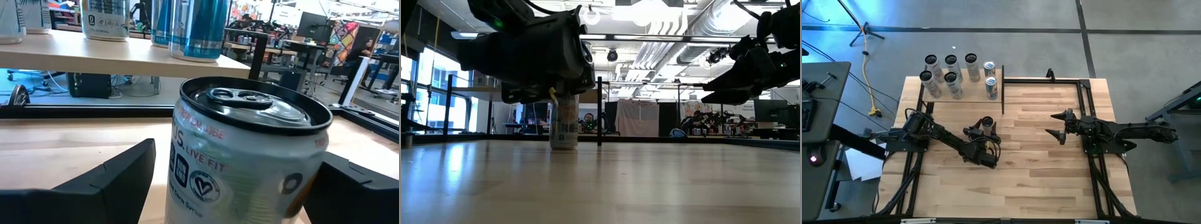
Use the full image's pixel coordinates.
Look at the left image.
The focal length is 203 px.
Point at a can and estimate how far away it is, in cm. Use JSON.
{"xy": [245, 158], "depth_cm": 6.0}
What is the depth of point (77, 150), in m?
0.281
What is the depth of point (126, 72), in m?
0.162
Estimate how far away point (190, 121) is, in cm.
6.8
